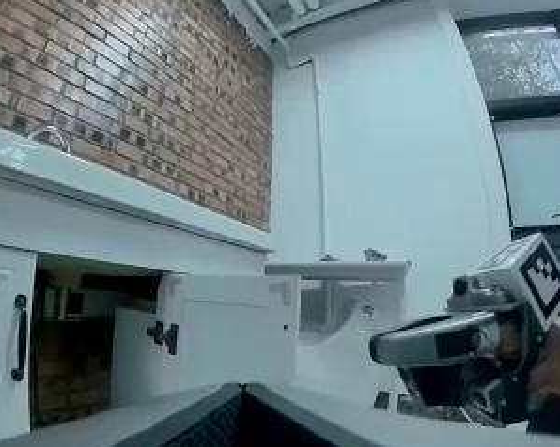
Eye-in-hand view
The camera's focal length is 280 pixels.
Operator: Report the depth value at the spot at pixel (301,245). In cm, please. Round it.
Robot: Approx. 169cm
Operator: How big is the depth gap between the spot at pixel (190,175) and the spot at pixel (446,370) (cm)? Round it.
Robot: Approx. 101cm
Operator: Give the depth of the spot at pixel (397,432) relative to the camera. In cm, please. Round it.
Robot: Approx. 7cm
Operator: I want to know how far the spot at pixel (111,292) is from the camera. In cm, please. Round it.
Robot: Approx. 76cm
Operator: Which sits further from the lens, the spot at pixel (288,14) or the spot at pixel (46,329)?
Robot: The spot at pixel (288,14)
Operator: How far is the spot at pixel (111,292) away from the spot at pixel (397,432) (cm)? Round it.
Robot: Approx. 89cm
